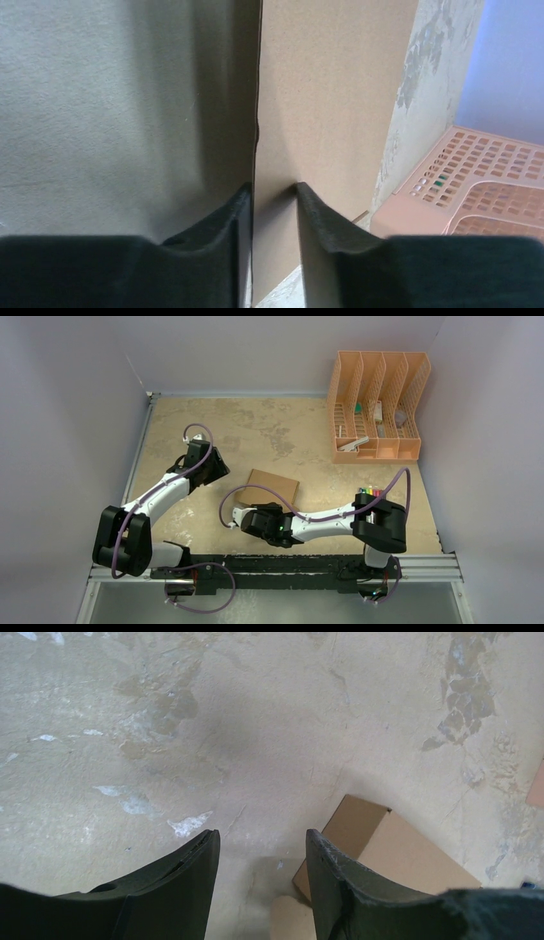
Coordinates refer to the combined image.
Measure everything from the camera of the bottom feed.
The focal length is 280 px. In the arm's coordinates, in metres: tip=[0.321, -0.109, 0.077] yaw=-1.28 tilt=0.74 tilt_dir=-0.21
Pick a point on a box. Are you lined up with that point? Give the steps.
Box: pixel (391, 847)
Where the gripper would land if lowered vertically: (230, 806)
Gap right in the image ≈ 0.116 m
Gap up in the image ≈ -0.033 m
Image right, in the arm's axes = (cos(yaw), sin(yaw)) = (cos(-1.28), sin(-1.28)) = (0.287, -0.958)
Image up, in the arm's axes = (-sin(yaw), cos(yaw)) = (0.958, 0.287)
Move = gap right × image right + gap up × image up = 0.116 × (0.287, -0.958) + (-0.033) × (0.958, 0.287) = (0.002, -0.121) m
New position = tip + move = (0.321, -0.109) + (0.002, -0.121) = (0.323, -0.230) m
Length of the move = √(0.002² + (-0.121)²) = 0.121 m
Lined up (within 0.02 m)? 0.121 ≥ 0.02, so no
